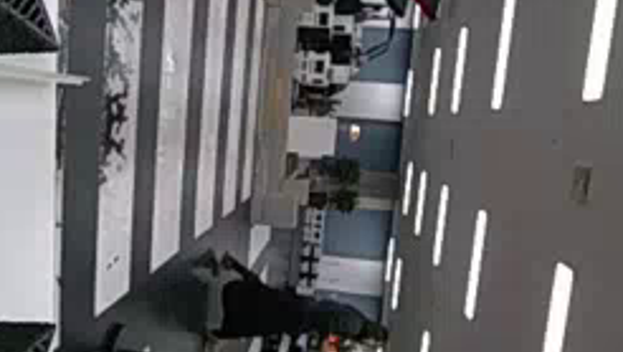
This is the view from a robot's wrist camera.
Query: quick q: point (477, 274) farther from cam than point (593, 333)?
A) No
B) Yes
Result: B) Yes
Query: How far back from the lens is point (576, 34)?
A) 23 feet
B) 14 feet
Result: B) 14 feet
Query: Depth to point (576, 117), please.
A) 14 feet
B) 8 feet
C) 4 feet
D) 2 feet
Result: A) 14 feet
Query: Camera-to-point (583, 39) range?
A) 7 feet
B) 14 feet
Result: B) 14 feet
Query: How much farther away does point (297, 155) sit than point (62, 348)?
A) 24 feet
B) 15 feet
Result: A) 24 feet
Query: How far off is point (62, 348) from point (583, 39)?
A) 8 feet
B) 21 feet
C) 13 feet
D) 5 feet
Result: C) 13 feet
